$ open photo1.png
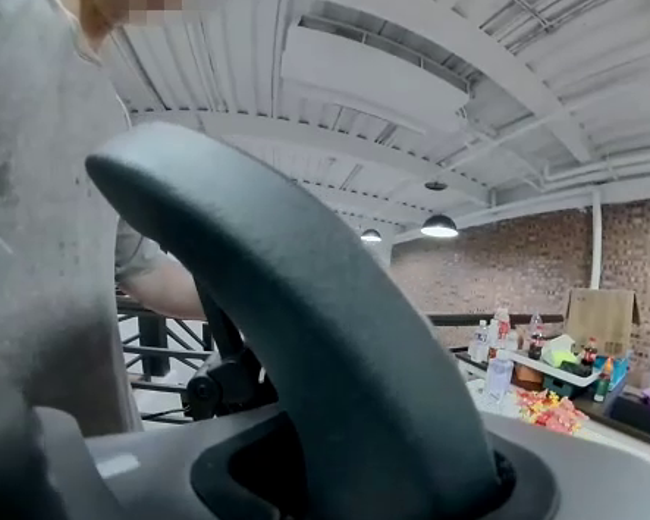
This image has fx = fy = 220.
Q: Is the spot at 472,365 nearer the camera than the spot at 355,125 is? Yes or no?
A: yes
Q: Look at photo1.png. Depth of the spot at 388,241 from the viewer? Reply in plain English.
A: It's roughly 615 centimetres from the lens.
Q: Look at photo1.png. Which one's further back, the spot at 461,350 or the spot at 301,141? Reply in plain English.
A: That would be the spot at 301,141.
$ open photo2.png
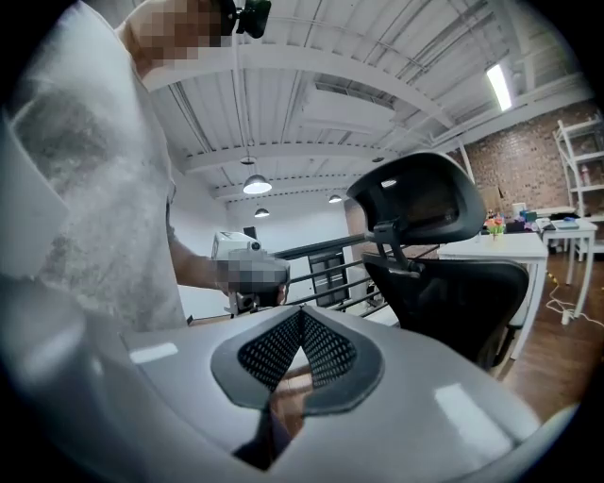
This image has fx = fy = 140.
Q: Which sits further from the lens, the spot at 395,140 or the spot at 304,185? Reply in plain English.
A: The spot at 304,185 sits farther back.
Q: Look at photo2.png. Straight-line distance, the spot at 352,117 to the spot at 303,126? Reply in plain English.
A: It's about 77 centimetres.
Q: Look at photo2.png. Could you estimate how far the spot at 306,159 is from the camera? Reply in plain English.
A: The depth is 351 centimetres.
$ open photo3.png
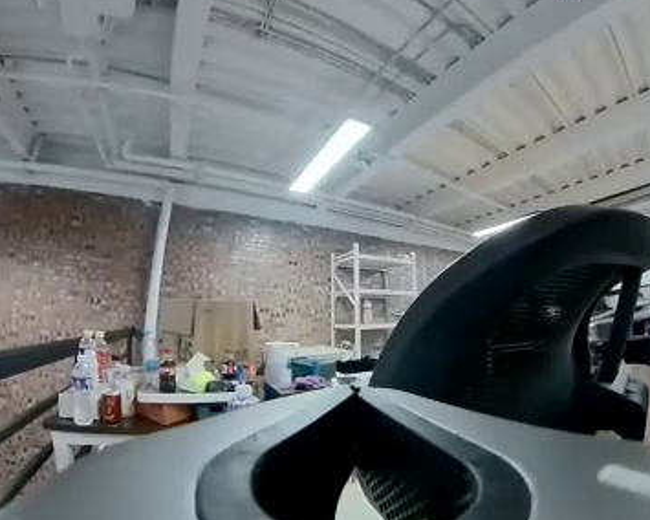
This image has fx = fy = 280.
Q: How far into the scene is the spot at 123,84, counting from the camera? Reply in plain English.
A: Estimated at 151 centimetres.
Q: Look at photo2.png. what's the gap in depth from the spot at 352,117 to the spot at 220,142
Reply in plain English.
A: Just about 42 centimetres.
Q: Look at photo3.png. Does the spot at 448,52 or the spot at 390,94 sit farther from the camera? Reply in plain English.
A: I think the spot at 390,94.
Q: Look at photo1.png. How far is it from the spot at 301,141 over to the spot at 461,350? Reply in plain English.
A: Somewhere around 279 centimetres.
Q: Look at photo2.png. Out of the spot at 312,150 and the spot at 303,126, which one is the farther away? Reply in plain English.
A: The more distant is the spot at 312,150.
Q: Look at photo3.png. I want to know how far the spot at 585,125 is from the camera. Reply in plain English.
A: 200 centimetres, roughly.
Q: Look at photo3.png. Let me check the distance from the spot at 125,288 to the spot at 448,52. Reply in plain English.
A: Around 366 centimetres, point to point.
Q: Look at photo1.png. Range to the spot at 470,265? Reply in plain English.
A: It's 357 centimetres away.
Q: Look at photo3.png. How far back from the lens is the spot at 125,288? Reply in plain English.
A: That's 263 centimetres.
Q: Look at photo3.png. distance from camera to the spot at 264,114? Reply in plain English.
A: I'd estimate 246 centimetres.
